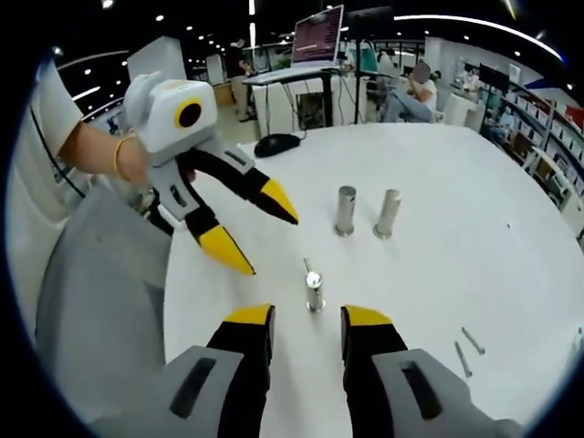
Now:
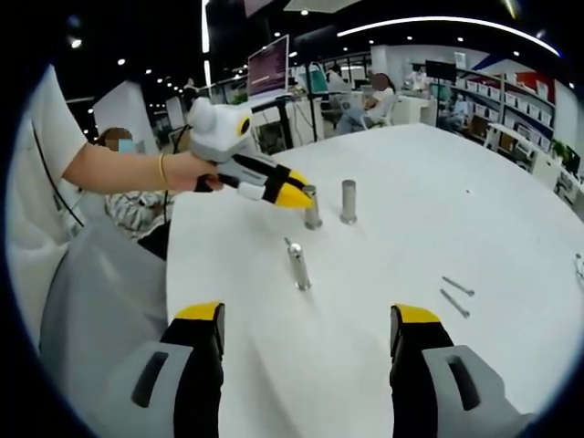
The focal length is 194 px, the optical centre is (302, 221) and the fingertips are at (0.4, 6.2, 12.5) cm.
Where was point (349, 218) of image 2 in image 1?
[383, 232]
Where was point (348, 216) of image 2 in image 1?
[382, 230]
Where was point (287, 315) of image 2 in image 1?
[291, 337]
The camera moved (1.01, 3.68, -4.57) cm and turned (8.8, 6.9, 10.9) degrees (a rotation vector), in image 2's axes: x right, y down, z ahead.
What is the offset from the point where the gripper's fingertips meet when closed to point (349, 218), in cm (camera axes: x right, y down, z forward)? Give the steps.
Match in image 1: (383, 232)
Lens distortion: small
Corrected for the turn = (383, 232) rotated by (-8.8, -6.9, -10.9) degrees = (361, 248)
Disparity in y = 248 - 218 = 30 px
Pixels from centre = 248 - 221 = 27 px
Depth = (focal length * move down - pixels from centre * move ahead) / disparity = (194 * 3.68 - 27 * (-4.57)) / 30 = (713.92 - (-123.39)) / 30 = 837.31 / 30 = 27.9 cm
Right of the camera ≈ 7.0 cm
Down from the camera ≈ -0.5 cm
From the fingertips = (right, down, depth) - fingertips = (7.0, -0.5, 27.9) - (0.4, 6.2, 12.5) = (6.6, -6.7, 15.4) cm
Between the fingers? no
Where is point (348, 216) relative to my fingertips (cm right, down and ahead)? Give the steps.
Match in image 1: (382, 230)
Lens distortion: small
Corrected for the turn = (382, 230) rotated by (-8.8, -6.9, -10.9) degrees = (360, 246)
Disparity in y = 246 - 216 = 30 px
Pixels from centre = 246 - 221 = 25 px
Depth = (focal length * move down - pixels from centre * move ahead) / disparity = (194 * 3.68 - 25 * (-4.57)) / 30 = (713.92 - (-114.25)) / 30 = 828.17 / 30 = 27.6 cm
Right of the camera ≈ 6.7 cm
Down from the camera ≈ -0.8 cm
From the fingertips = (right, down, depth) - fingertips = (6.7, -0.8, 27.6) - (0.4, 6.2, 12.5) = (6.3, -7.0, 15.1) cm
Between the fingers? no
